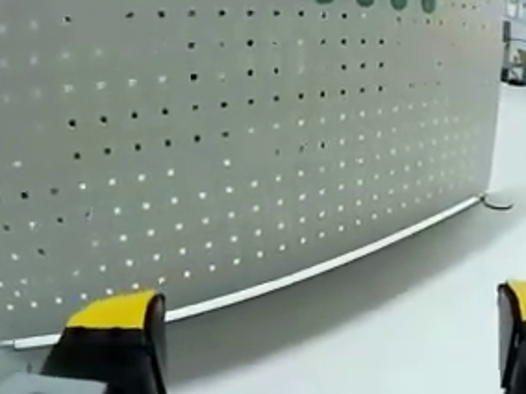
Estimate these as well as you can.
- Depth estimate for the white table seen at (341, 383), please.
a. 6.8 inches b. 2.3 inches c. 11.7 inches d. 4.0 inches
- c.
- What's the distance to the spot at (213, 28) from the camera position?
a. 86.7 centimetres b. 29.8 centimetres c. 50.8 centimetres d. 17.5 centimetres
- b.
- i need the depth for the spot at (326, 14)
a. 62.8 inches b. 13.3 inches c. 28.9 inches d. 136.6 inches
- b.
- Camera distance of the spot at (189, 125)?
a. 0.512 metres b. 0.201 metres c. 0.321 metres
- c.
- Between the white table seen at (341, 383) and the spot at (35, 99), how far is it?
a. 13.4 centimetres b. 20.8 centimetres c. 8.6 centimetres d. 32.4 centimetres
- d.
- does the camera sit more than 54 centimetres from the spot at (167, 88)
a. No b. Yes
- a.
